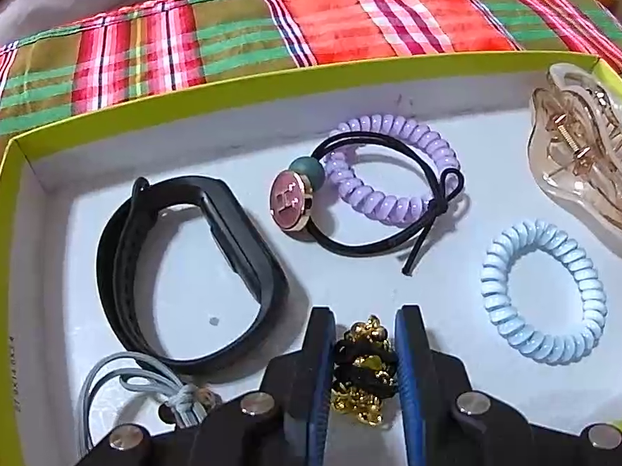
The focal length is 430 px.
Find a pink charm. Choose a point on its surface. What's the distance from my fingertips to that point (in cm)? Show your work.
Where the fingertips would meet: at (362, 321), depth ≈ 13.1 cm
Pink charm: at (292, 196), depth ≈ 14.3 cm
Ahead = object depth - fingertip depth = 14.3 - 13.1 = 1.2 cm
Right of the fingertips ≈ -2.3 cm
Down from the fingertips ≈ -3.9 cm
Straight-line distance = sqrt(ahead^2 + right^2 + down^2) = sqrt(1.2^2 + (-2.3)^2 + (-3.9)^2) = 4.7 cm
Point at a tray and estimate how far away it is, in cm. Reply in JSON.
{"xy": [65, 177], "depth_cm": 13.6}
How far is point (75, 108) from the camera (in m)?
0.163
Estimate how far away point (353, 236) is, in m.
0.152
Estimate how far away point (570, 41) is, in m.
0.262
